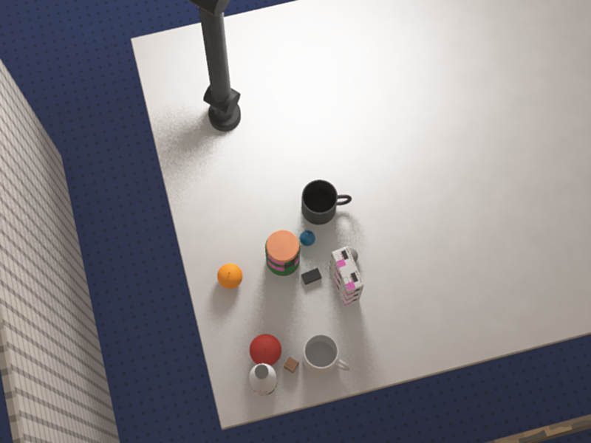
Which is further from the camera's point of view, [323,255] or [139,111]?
[139,111]

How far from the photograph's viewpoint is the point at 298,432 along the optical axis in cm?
302.5

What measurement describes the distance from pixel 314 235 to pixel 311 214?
0.061 m

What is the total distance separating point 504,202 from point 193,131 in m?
0.803

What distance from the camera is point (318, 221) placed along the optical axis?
2470 mm

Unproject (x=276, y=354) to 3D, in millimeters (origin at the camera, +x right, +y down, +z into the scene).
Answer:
(-44, 308, 2346)

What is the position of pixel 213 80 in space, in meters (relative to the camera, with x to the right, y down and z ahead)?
(-0.187, -0.324, 2.312)

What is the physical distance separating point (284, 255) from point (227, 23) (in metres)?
0.697

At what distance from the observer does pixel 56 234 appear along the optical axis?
9.159 ft

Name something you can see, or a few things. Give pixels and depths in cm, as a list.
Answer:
- block (311, 276): 244.3 cm
- box (346, 276): 228.2 cm

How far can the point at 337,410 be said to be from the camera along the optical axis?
3.044m

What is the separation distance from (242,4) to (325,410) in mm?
1387

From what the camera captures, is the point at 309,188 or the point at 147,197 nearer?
the point at 309,188

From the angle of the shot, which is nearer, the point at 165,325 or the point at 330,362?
the point at 330,362

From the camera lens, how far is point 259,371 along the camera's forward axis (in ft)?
7.094

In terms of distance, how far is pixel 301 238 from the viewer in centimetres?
245.3

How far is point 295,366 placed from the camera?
7.775ft

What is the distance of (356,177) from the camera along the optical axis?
2532 mm
